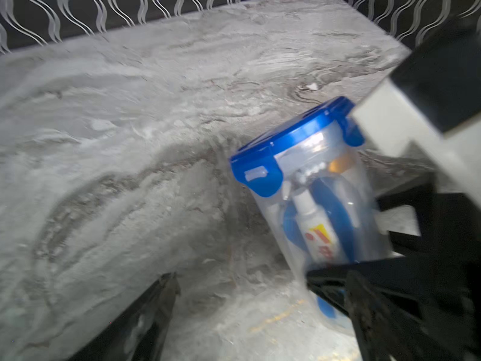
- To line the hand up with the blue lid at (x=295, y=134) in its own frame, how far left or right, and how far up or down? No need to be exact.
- Right: 2 centimeters / up: 6 centimeters.
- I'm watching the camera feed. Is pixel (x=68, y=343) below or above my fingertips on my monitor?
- Below.
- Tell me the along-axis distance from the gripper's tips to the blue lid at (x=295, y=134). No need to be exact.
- About 4 centimeters.
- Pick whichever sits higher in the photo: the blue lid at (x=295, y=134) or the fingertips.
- The blue lid at (x=295, y=134).
